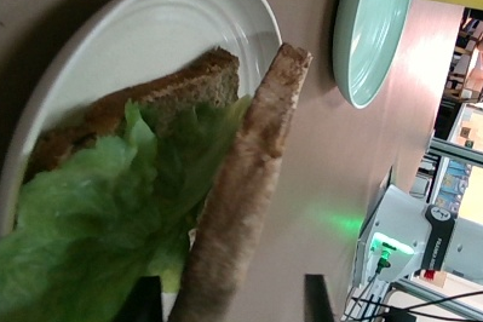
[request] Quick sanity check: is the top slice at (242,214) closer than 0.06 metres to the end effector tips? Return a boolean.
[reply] true
